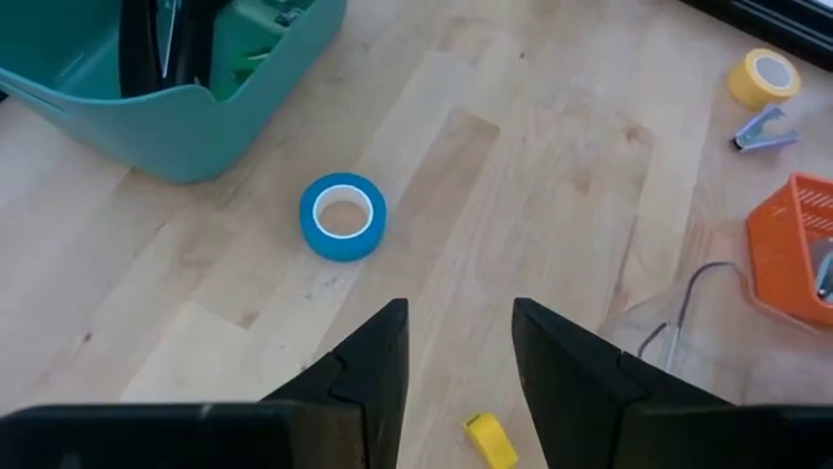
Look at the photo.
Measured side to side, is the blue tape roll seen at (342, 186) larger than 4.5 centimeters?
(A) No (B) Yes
B
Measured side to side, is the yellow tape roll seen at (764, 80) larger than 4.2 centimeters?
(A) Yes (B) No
A
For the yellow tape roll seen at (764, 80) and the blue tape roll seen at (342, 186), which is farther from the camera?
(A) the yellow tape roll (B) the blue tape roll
A
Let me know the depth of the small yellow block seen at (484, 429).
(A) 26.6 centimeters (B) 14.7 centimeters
A
